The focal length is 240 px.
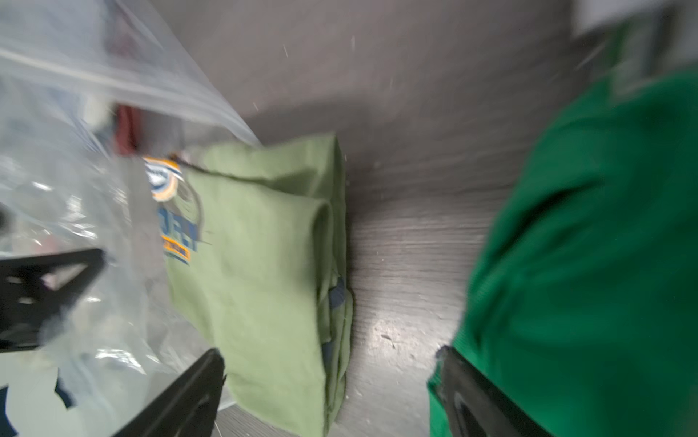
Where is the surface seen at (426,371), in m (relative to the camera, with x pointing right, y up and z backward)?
(0.047, -0.078, -0.134)

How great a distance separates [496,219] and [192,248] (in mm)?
199

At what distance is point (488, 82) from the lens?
0.326 ft

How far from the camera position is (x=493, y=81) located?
0.322 feet

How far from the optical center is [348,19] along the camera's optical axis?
131 mm

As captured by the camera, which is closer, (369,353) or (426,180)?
(426,180)

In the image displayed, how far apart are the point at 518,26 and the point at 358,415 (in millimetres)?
215

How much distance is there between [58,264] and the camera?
0.747 ft

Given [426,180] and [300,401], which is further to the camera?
[300,401]

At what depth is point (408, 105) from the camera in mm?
119

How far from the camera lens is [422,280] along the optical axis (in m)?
0.128

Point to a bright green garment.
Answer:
(585, 245)

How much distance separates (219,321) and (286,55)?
174 millimetres

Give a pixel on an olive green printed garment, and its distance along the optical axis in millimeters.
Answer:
[257,245], 132 millimeters

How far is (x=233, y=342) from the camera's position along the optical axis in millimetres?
168

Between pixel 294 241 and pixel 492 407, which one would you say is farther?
pixel 294 241

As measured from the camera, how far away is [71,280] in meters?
0.235

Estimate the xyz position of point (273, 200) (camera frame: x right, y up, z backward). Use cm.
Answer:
(-3.3, 0.8, -11.9)

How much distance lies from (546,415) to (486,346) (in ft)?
0.091
